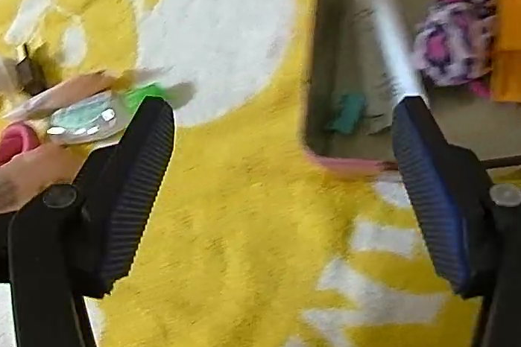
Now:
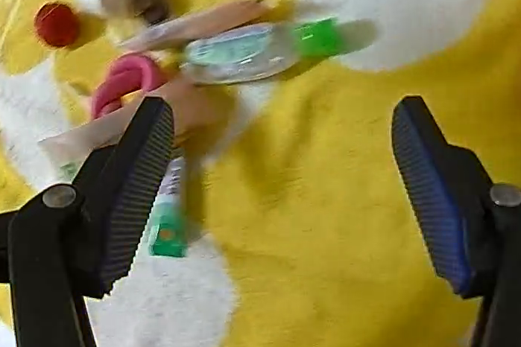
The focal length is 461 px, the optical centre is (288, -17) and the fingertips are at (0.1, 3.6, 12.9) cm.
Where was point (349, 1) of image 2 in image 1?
[175, 66]
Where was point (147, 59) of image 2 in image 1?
[26, 127]
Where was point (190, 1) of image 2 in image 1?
[62, 75]
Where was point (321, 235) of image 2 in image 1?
[157, 264]
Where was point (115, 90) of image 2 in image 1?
[3, 154]
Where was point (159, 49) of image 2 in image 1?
[34, 118]
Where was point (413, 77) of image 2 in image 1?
[219, 129]
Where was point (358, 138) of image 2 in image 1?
[180, 184]
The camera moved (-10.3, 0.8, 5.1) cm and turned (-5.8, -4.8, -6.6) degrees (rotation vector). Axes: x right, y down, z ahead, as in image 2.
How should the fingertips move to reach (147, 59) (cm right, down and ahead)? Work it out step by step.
Same point in image 1: (26, 127)
Lens distortion: too large to triangulate
Estimated depth ≈ 28.9 cm
Right of the camera ≈ -9.2 cm
Down from the camera ≈ 4.9 cm
From the fingertips = (right, down, depth) − fingertips = (-9.2, 4.9, 28.9) − (0.1, 3.6, 12.9) = (-9.3, 1.3, 16.0) cm
Between the fingers? no
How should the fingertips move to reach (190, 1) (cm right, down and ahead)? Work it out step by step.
Same point in image 1: (62, 75)
Lens distortion: too large to triangulate
Estimated depth ≈ 33.5 cm
Right of the camera = (x − centre x) × depth / focal length = (190 − 288) × 33.5 / 461 = -7.1 cm
Down from the camera = (y − centre y) × depth / focal length = (1 − (-17)) × 33.5 / 461 = 1.3 cm
From the fingertips = (right, down, depth) − fingertips = (-7.1, 1.3, 33.5) − (0.1, 3.6, 12.9) = (-7.2, -2.3, 20.6) cm
Between the fingers? no
